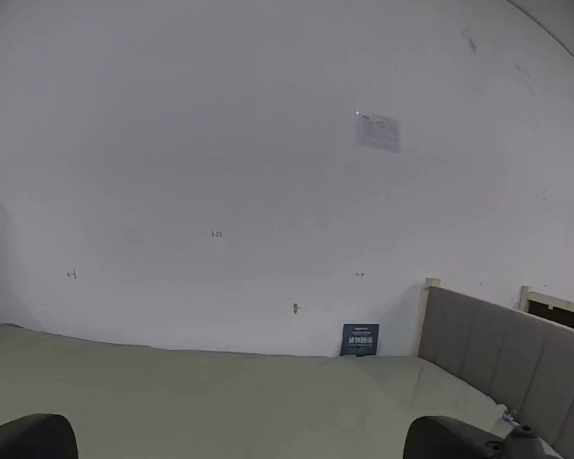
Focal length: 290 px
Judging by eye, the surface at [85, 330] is 102 cm from the camera.
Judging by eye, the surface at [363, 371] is 95 cm from the camera.
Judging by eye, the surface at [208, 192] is 114 cm from the camera.
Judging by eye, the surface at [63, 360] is 72 cm from the camera.
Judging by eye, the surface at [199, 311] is 111 cm from the camera.
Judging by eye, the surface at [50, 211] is 102 cm from the camera.
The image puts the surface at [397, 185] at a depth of 128 cm.
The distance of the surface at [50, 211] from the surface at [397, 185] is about 155 cm.
